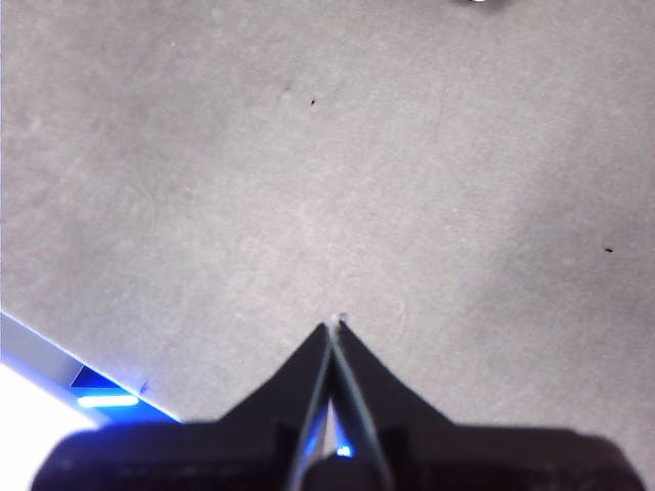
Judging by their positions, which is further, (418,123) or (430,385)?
(418,123)

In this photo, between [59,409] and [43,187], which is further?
[43,187]

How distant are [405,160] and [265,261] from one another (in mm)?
132

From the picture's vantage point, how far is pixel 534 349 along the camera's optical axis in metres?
0.324

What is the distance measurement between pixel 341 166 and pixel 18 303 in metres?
0.261

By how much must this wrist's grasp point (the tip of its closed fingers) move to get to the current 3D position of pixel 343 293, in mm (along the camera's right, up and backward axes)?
(6, -10, -203)

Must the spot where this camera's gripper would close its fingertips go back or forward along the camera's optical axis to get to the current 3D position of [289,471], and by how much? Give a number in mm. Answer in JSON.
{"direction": "back", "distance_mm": 65}

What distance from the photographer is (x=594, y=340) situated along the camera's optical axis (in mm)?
323

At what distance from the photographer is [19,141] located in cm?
36.8

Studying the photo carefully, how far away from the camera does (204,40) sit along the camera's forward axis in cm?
38.1

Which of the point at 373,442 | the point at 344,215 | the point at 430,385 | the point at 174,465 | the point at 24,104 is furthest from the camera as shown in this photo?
the point at 24,104

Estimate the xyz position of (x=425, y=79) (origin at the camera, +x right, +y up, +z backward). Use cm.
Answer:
(7.1, 13.1, -36.7)

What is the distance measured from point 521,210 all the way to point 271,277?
0.192 meters

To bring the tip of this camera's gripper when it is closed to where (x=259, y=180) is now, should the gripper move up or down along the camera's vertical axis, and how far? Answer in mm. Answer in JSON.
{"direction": "up", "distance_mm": 75}

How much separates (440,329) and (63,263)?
283mm

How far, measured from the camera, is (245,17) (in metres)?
0.384

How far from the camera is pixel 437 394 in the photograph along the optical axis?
0.320m

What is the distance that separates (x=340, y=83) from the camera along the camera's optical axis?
369 millimetres

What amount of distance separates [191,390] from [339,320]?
0.376ft

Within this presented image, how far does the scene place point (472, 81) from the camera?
0.365 metres

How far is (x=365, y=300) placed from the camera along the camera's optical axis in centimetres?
33.5

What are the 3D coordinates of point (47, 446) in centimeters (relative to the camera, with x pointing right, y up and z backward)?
(-20.3, -14.3, -32.6)

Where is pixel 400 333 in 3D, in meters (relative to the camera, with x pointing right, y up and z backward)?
(0.046, -0.064, -0.329)

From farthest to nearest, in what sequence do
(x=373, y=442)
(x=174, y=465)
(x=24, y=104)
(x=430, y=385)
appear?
(x=24, y=104) → (x=430, y=385) → (x=373, y=442) → (x=174, y=465)

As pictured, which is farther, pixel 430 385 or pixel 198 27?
pixel 198 27

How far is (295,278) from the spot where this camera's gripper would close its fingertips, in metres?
0.209

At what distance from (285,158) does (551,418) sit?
0.266 meters
